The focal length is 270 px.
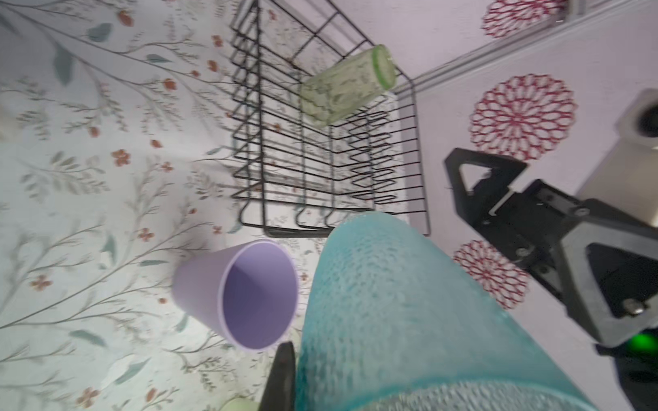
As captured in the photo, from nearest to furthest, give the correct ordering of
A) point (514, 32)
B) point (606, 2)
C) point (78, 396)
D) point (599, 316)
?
point (599, 316) < point (78, 396) < point (606, 2) < point (514, 32)

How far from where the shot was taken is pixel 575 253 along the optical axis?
151 millimetres

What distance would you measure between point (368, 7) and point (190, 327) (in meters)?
0.648

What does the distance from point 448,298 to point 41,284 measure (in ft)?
1.006

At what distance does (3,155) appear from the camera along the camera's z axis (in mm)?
198

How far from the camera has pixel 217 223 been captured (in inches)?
13.43

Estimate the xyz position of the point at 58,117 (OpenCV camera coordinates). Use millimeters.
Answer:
(-251, -76, 228)

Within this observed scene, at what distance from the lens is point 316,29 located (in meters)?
0.569

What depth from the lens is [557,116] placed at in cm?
67.8

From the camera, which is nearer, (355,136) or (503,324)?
(503,324)

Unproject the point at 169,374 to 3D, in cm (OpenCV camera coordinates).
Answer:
(-17.1, 17.0, 27.8)

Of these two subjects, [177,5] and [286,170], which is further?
[286,170]

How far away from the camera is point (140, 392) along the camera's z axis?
0.838 feet

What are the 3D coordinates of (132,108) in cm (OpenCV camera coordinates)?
(-21.6, -9.9, 27.8)

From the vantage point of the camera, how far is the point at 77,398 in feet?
0.716

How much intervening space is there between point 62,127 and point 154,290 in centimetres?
17.1

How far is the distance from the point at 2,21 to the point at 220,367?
1.262ft

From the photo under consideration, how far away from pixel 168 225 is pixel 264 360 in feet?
0.712

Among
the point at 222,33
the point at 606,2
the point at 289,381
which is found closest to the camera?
the point at 289,381

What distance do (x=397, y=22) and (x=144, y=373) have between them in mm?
751

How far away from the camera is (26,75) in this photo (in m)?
0.214

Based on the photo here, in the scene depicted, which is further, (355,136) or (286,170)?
(355,136)

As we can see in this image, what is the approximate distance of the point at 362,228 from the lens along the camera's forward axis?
4.96 inches
